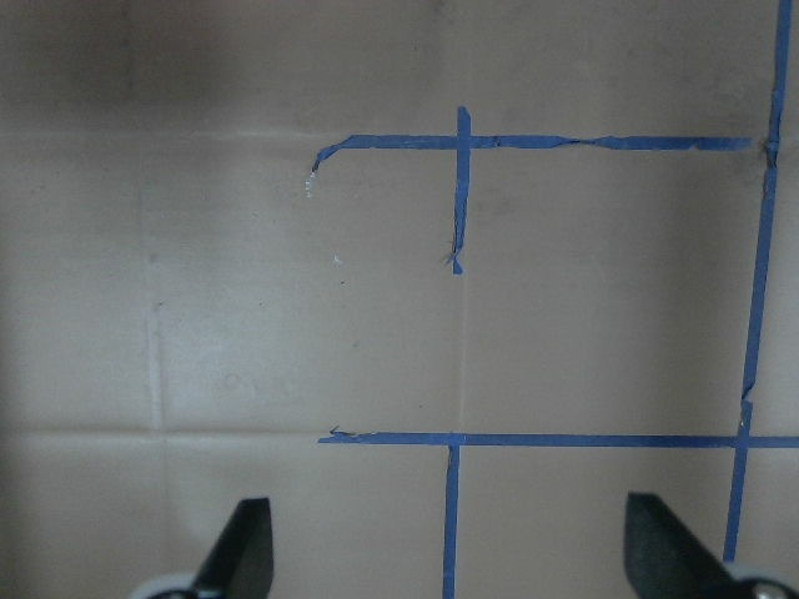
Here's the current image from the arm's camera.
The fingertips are 308 millimetres off the tabletop.
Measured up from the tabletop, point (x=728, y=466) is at 0 millimetres.
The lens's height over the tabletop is 457 millimetres.
